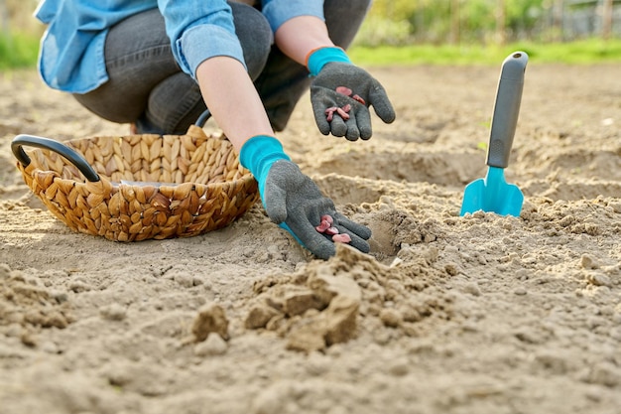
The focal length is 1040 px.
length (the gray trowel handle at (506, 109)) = 16 cm
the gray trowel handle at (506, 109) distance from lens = 144 cm
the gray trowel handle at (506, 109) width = 3 cm
